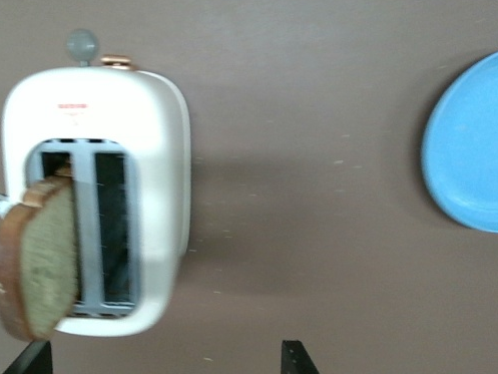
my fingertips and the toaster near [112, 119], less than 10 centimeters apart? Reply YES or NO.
NO.
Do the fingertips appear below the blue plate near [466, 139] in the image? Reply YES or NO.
YES.
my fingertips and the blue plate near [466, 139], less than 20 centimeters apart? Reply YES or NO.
NO.
